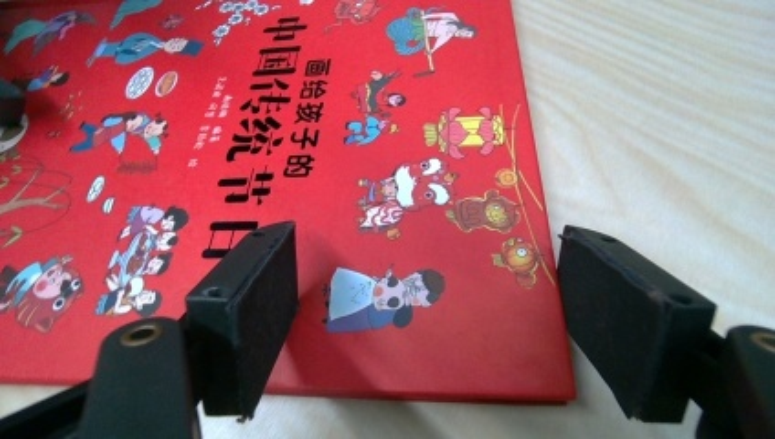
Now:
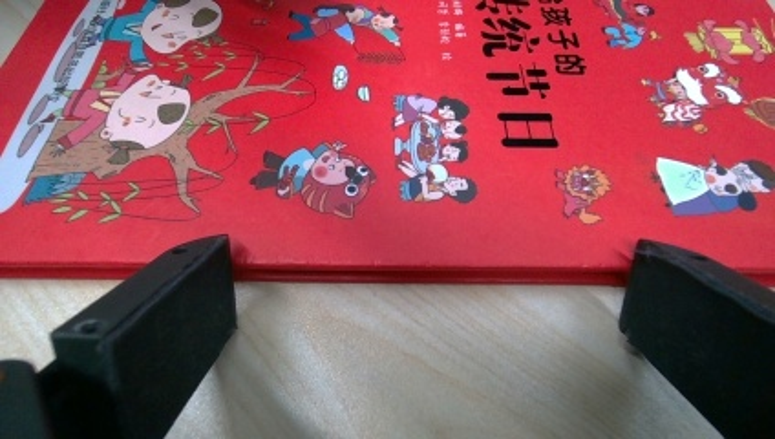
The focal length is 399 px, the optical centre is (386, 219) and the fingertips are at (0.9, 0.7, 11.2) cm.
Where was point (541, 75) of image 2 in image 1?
[267, 180]
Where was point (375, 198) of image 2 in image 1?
[74, 312]
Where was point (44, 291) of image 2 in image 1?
out of view
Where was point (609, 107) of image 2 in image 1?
[316, 212]
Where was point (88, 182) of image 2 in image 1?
out of view
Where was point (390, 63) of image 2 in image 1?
[142, 172]
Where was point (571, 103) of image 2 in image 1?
[282, 209]
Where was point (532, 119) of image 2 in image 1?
[239, 228]
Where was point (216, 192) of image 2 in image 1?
out of view
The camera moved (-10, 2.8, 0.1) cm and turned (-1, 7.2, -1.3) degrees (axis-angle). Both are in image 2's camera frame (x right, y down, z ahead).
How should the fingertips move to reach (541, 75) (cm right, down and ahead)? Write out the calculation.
Same point in image 1: (267, 180)
Lens distortion: small
With the camera's turn undone = (267, 180) rotated by (1, -7.2, 1.3) degrees = (211, 168)
Shift in x = 211 − 541 = -330 px
Pixels from centre = 211 − 386 = -175 px
Depth = (focal length × move right − pixels from centre × move ahead) ÷ shift = (399 × (-10) − (-175) × 0.1) ÷ (-330) = (-3990 − (-17.5)) ÷ (-330) = -3972.5 ÷ (-330) = 12.0 cm
Right of the camera = (x − centre x) × depth ÷ focal length = (541 − 386) × 12.0 ÷ 399 = 4.7 cm
Down from the camera = (y − centre y) × depth ÷ focal length = (75 − 219) × 12.0 ÷ 399 = -4.3 cm
From the fingertips = (right, down, depth) − fingertips = (4.7, -4.3, 12.0) − (0.9, 0.7, 11.2) = (3.8, -5.0, 0.8) cm
Between the fingers? no
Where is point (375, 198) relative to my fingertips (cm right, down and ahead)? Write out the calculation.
Same point in image 1: (74, 312)
Lens distortion: small
With the camera's turn undone = (74, 312) rotated by (1, -7.2, 1.3) degrees = (-17, 307)
Shift in x = -17 − 375 = -392 px
Pixels from centre = -17 − 386 = -403 px
Depth = (focal length × move right − pixels from centre × move ahead) ÷ shift = (399 × (-10) − (-403) × 0.1) ÷ (-392) = (-3990 − (-40.3)) ÷ (-392) = -3949.7 ÷ (-392) = 10.1 cm
Right of the camera = (x − centre x) × depth ÷ focal length = (375 − 386) × 10.1 ÷ 399 = -0.3 cm
Down from the camera = (y − centre y) × depth ÷ focal length = (198 − 219) × 10.1 ÷ 399 = -0.5 cm
From the fingertips = (right, down, depth) − fingertips = (-0.3, -0.5, 10.1) − (0.9, 0.7, 11.2) = (-1.2, -1.2, -1.1) cm
Between the fingers? maybe
